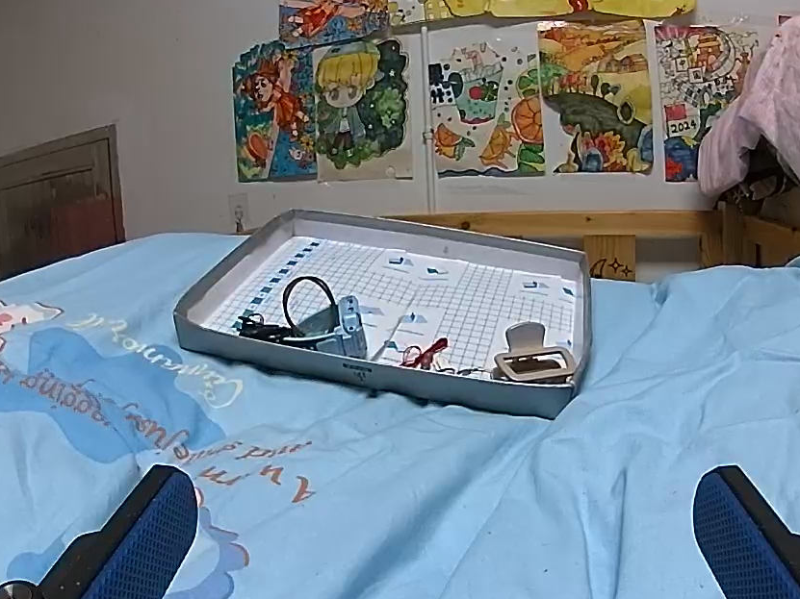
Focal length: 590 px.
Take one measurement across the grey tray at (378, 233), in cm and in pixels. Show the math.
True span ≈ 37.5 cm
Edges: (203, 276), (589, 339)
Span in pixels = √((589 - 203)² + (339 - 276)²) = 391 px
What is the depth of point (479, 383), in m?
0.43
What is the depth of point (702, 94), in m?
1.22
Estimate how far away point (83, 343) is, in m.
0.44
